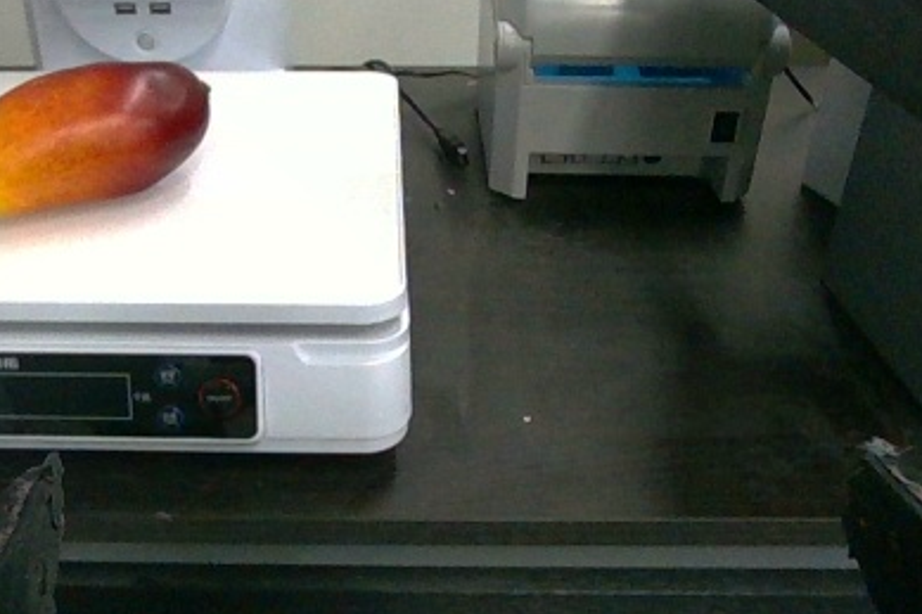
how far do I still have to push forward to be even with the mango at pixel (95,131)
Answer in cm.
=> 31.6
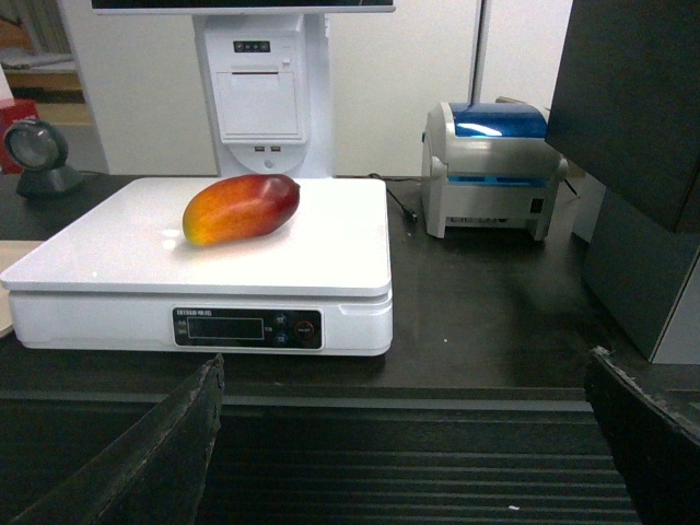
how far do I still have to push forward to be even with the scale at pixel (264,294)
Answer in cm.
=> 23.7
